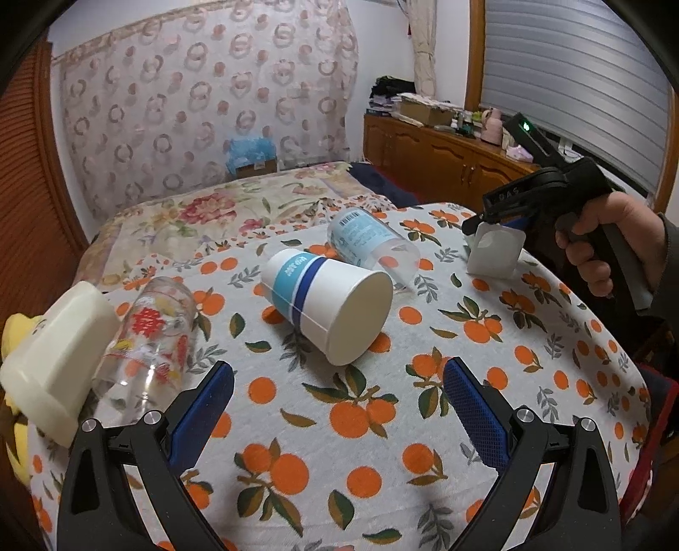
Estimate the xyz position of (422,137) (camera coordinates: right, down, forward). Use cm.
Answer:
(54.4, -98.9, 143.9)

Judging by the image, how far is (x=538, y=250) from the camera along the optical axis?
116.4 centimetres

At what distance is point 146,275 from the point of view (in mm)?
614

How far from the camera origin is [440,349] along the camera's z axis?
0.197 m

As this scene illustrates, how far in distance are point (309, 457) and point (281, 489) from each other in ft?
0.093

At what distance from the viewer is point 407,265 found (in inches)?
10.22

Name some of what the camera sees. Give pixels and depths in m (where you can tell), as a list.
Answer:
- blue label (371, 244): 0.213 m
- wooden cabinet (446, 165): 1.360 m
- printed glass (147, 339)
- cream cup (55, 356)

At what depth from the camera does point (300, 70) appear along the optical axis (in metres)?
1.413

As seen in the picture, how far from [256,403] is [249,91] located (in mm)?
2031

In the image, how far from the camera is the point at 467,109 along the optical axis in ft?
4.570

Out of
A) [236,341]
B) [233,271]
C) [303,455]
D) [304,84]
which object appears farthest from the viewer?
[304,84]

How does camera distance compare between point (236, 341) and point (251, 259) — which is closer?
point (236, 341)

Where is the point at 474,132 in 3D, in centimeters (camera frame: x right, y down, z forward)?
(92.6, -106.7, 138.2)

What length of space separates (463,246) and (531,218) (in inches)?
3.90

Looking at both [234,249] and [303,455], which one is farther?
[234,249]

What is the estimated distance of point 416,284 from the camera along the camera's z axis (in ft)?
0.831

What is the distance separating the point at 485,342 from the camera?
7.91 inches

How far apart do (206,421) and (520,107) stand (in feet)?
6.562
